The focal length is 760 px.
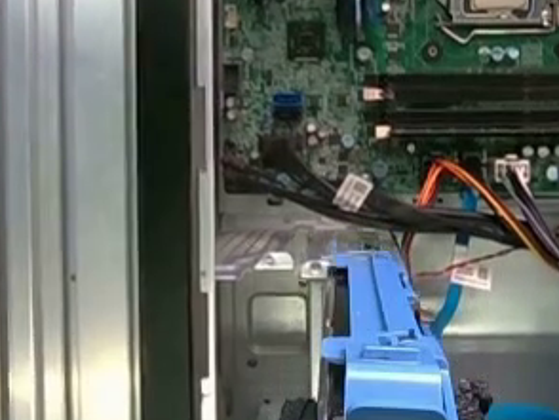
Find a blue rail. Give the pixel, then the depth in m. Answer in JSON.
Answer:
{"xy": [385, 377], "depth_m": 0.141}

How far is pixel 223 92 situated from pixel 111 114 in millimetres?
77

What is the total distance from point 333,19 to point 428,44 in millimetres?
55

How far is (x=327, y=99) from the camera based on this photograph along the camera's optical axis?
420mm

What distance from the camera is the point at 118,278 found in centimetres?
46.1

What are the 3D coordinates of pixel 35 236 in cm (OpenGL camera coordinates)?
(-14.5, -1.5, -46.3)

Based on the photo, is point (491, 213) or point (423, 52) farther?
point (423, 52)

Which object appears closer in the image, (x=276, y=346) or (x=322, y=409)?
(x=322, y=409)

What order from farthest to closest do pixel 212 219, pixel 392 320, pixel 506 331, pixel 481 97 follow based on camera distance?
pixel 506 331
pixel 481 97
pixel 212 219
pixel 392 320

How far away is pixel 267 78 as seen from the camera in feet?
1.38

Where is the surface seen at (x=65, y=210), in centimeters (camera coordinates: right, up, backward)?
(-12.6, 0.1, -46.0)

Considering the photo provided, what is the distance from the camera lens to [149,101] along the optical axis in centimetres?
27.3

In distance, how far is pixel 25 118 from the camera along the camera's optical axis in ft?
1.50

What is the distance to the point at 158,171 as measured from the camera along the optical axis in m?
0.28

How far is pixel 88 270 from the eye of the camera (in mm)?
462

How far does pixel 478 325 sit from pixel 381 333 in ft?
0.95

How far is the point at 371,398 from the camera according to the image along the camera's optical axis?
0.14 metres

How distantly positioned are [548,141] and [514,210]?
54mm
